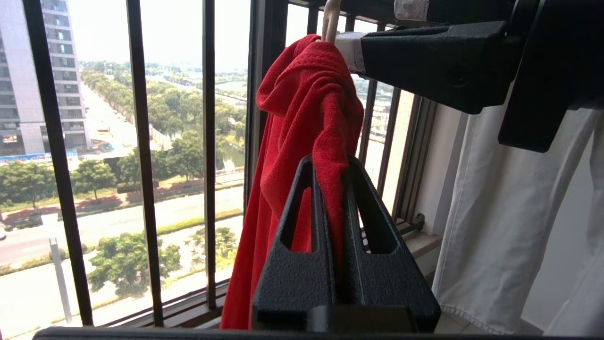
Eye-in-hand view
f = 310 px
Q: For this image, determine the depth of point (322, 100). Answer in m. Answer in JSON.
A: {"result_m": 0.173}
